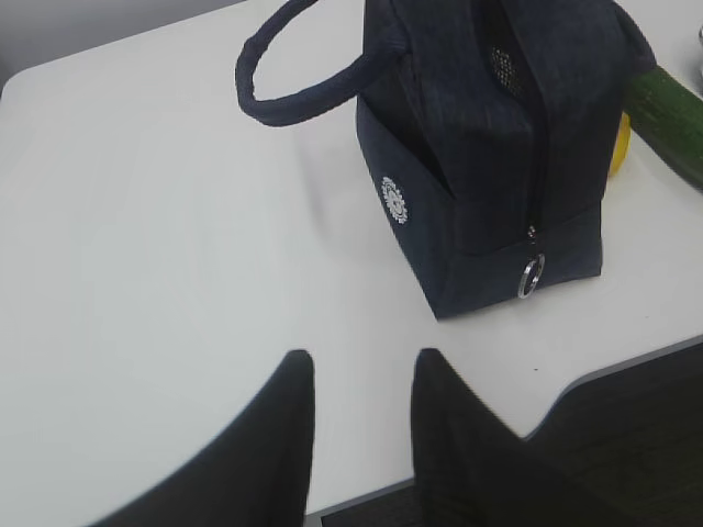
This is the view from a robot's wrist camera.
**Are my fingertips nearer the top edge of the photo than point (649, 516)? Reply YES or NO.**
YES

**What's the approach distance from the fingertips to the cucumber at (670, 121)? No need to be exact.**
approx. 33 cm

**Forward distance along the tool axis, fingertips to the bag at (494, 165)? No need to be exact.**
approx. 17 cm

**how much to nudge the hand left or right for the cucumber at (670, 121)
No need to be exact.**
right: 24 cm

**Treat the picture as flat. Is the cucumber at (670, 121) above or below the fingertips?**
above

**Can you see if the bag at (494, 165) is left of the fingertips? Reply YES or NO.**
NO

